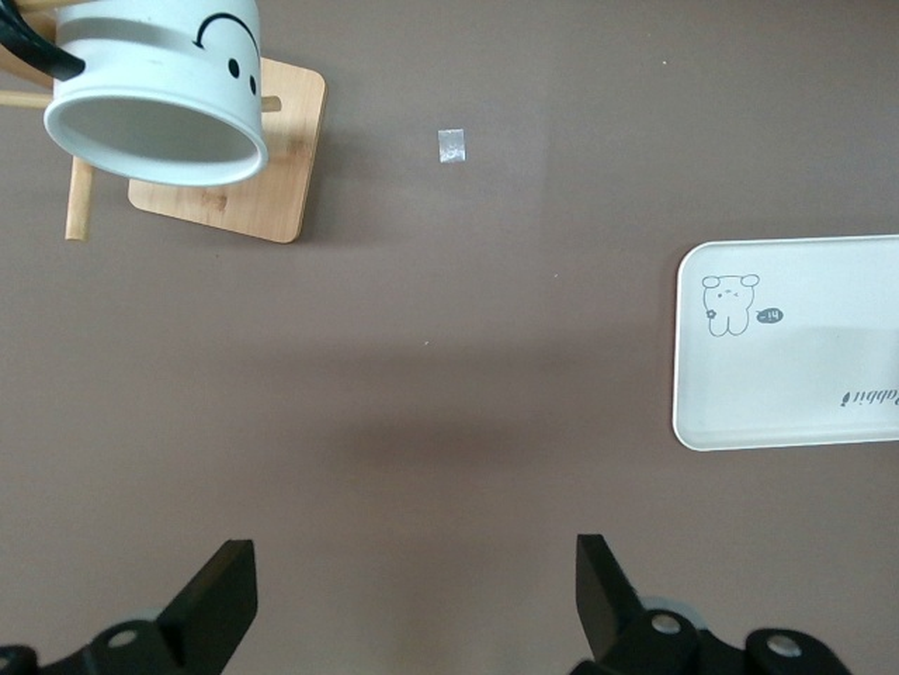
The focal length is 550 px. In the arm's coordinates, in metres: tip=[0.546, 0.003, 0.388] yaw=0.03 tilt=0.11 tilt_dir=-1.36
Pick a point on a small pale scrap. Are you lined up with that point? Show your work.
Small pale scrap: at (454, 145)
Spot straight below the gripper: (435, 328)
Offset right in the image: about 0.023 m
Offset up in the image: about 0.175 m
Image right, in the arm's axes = (cos(yaw), sin(yaw)) = (cos(0.03), sin(0.03)) = (1.000, 0.030)
Image up, in the arm's axes = (-sin(yaw), cos(yaw)) = (-0.030, 1.000)
Move = offset right * image right + offset up * image up = 0.023 * (1.000, 0.030) + 0.175 * (-0.030, 1.000) = (0.018, 0.176) m
New position = tip + move = (0.546, 0.003) + (0.018, 0.176) = (0.564, 0.179) m
Distance to move = sqrt(0.018^2 + 0.176^2) = 0.177 m
Lined up (within 0.02 m)? 0.177 >= 0.02, so no
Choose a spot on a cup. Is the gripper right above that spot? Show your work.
Cup: at (163, 85)
Spot straight below the gripper: (435, 328)
Offset right in the image: about -0.106 m
Offset up in the image: about 0.157 m
Image right, in the arm's axes = (cos(yaw), sin(yaw)) = (cos(0.03), sin(0.03)) = (1.000, 0.030)
Image up, in the arm's axes = (-sin(yaw), cos(yaw)) = (-0.030, 1.000)
Move = offset right * image right + offset up * image up = -0.106 * (1.000, 0.030) + 0.157 * (-0.030, 1.000) = (-0.111, 0.154) m
New position = tip + move = (0.546, 0.003) + (-0.111, 0.154) = (0.435, 0.157) m
Distance to move = sqrt((-0.111)^2 + 0.154^2) = 0.190 m
Lined up (within 0.02 m)? 0.190 >= 0.02, so no
